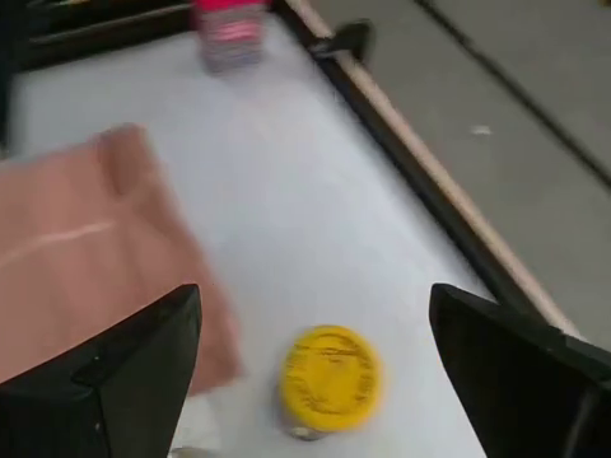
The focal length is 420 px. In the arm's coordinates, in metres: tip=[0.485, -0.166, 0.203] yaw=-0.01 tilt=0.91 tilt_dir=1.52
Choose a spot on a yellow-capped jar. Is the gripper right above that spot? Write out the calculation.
Yellow-capped jar: at (331, 369)
Going straight down, the gripper lands at: (290, 379)
Gap right in the picture ≈ 0.020 m
Gap up in the picture ≈ 0.004 m
Picture right, in the arm's axes = (cos(yaw), sin(yaw)) = (cos(-0.01), sin(-0.01)) = (1.000, -0.010)
Picture up, in the arm's axes = (-sin(yaw), cos(yaw)) = (0.010, 1.000)
Move = gap right * picture right + gap up * picture up = 0.020 * (1.000, -0.010) + 0.004 * (0.010, 1.000) = (0.020, 0.004) m
New position = tip + move = (0.485, -0.166) + (0.020, 0.004) = (0.505, -0.162) m
Distance to move = sqrt(0.020^2 + 0.004^2) = 0.02040 m
Lined up (within 0.02 m)? 0.02040 >= 0.02, so no
